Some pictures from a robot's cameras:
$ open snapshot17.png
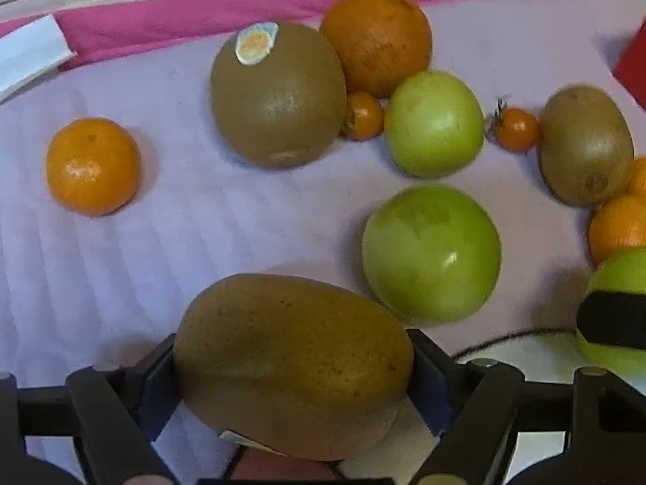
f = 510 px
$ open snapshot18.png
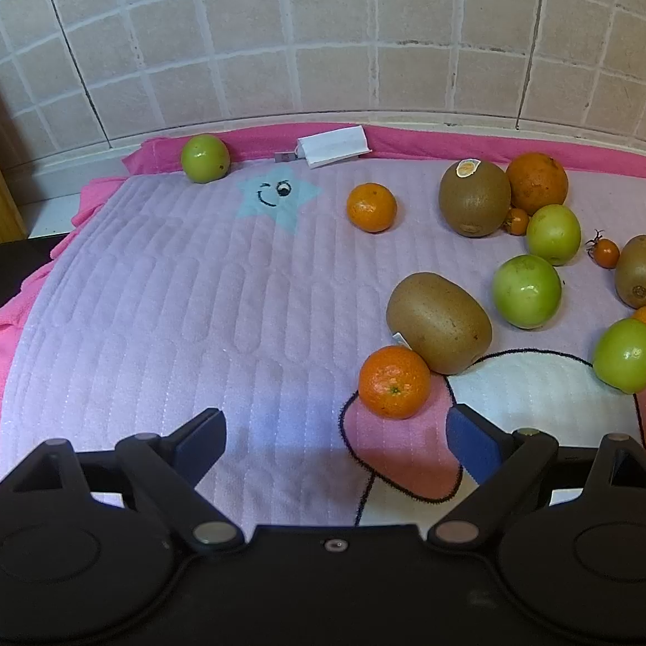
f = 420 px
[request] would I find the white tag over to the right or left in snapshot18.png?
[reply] right
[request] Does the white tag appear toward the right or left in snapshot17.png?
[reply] left
